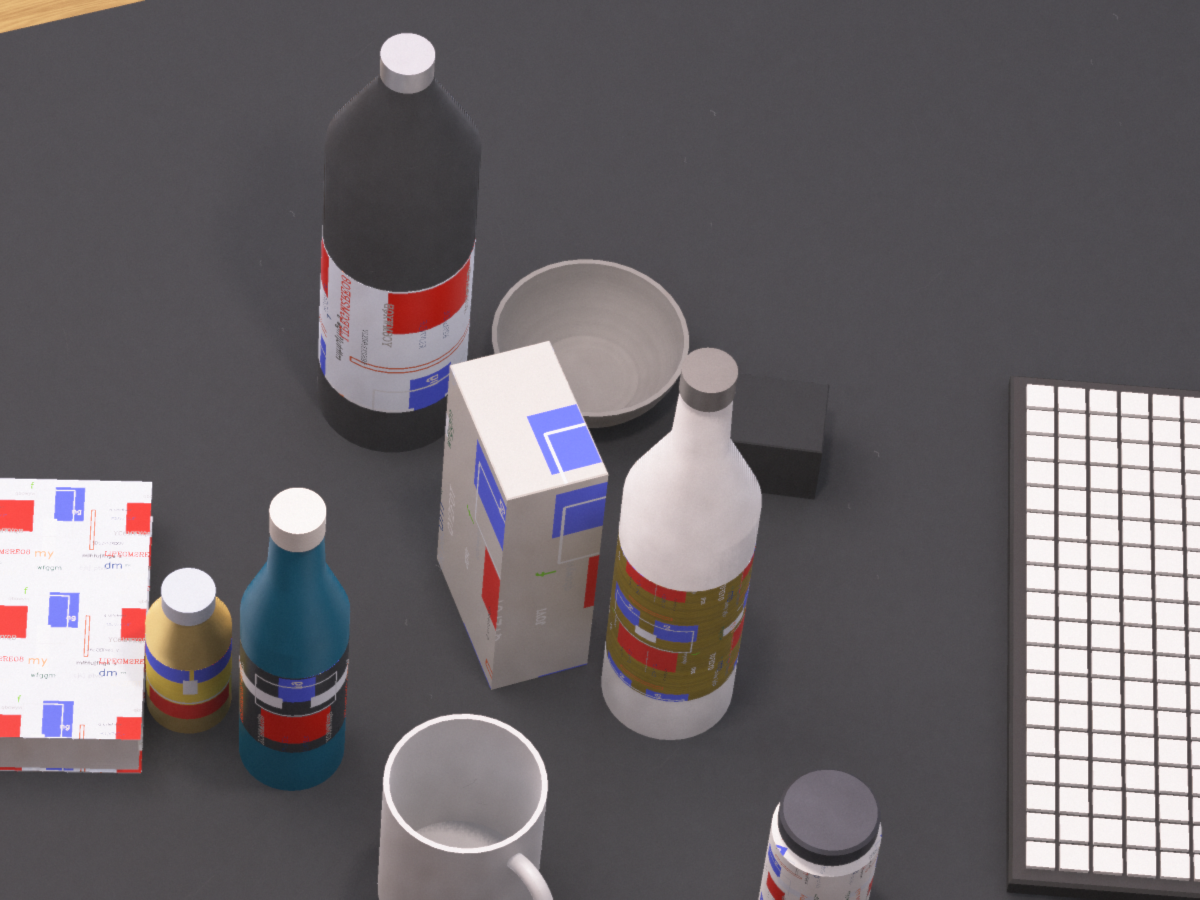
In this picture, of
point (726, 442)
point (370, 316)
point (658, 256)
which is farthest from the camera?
point (658, 256)

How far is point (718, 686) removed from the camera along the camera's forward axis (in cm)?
281.9

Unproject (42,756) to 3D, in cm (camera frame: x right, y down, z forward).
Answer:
(-31.3, 17.2, 279.7)

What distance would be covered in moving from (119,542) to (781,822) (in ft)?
1.431

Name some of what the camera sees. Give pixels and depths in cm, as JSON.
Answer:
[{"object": "bottle", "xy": [188, 654], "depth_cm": 276.5}]

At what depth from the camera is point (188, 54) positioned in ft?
10.251

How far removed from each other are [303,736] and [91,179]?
1.523 ft

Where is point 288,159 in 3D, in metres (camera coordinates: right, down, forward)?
(-0.193, -0.180, 3.080)

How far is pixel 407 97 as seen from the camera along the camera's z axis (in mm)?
2734

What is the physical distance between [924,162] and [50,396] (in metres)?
0.570

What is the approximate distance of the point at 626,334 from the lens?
300.3 cm

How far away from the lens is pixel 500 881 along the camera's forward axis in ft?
8.850

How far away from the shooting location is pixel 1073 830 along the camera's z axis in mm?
2807

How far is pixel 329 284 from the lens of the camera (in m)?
2.859

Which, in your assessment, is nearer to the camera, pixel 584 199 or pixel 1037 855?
pixel 1037 855

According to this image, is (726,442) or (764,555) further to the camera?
(764,555)

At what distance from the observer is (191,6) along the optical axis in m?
3.148

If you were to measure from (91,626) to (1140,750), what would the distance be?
0.602 m
